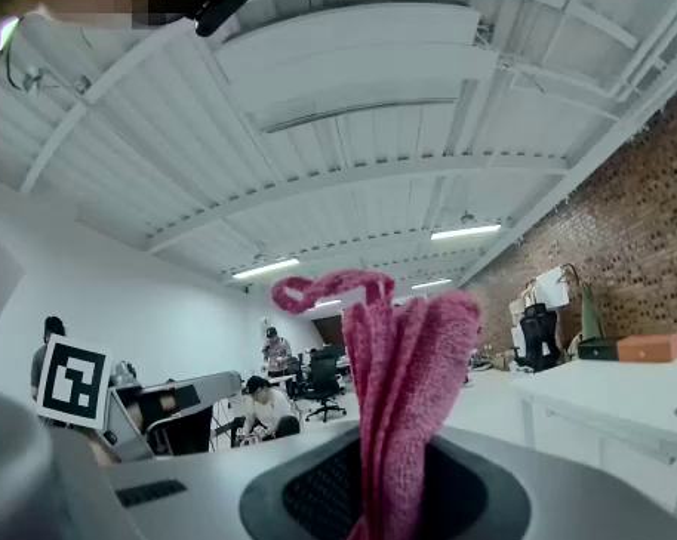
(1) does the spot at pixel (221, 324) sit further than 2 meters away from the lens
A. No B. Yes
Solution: B. Yes
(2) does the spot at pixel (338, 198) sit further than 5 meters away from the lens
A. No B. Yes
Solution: A. No
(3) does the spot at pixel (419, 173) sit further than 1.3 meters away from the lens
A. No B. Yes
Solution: B. Yes
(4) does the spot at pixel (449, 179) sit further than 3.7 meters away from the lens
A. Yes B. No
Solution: B. No
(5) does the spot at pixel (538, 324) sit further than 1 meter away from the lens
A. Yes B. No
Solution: A. Yes
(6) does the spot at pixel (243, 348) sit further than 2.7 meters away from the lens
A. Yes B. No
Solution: A. Yes
